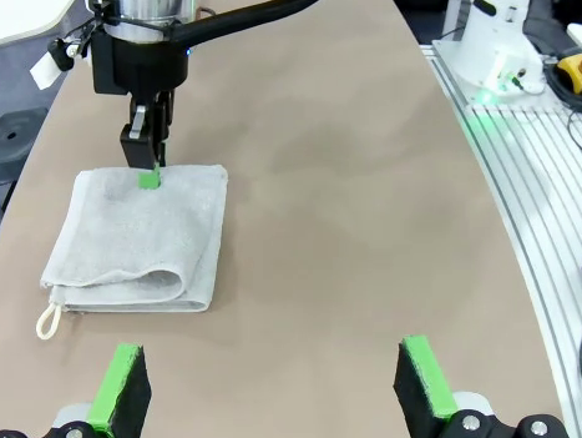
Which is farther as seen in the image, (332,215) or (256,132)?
(256,132)

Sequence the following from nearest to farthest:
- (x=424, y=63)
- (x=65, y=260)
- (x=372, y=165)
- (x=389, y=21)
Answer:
(x=65, y=260)
(x=372, y=165)
(x=424, y=63)
(x=389, y=21)

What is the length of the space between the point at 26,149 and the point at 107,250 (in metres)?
1.059

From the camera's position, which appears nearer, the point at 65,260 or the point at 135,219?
the point at 65,260

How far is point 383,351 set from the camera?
38.8cm

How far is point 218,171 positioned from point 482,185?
1.028ft

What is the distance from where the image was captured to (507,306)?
0.411 metres

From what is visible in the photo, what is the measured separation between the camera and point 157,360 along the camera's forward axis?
0.383 meters

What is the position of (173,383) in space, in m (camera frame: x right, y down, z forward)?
(-0.102, 0.144, 0.370)

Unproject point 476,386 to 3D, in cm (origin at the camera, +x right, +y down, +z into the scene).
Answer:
(16.7, 14.8, 36.2)

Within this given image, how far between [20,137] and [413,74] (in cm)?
125.9

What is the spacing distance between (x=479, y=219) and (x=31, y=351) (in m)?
0.494

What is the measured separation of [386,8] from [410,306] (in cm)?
63.0

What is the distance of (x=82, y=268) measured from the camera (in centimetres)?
43.9

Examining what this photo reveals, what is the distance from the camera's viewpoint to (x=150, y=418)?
0.348 metres

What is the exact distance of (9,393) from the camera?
1.161 ft

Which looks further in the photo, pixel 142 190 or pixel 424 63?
pixel 424 63

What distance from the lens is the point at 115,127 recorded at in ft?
1.925

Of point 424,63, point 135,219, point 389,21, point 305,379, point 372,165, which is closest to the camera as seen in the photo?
point 305,379

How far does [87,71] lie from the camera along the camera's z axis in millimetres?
688

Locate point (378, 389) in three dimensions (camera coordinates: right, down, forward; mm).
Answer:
(76, 146, 366)

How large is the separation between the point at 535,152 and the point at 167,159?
64.4cm

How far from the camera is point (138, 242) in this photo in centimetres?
46.0
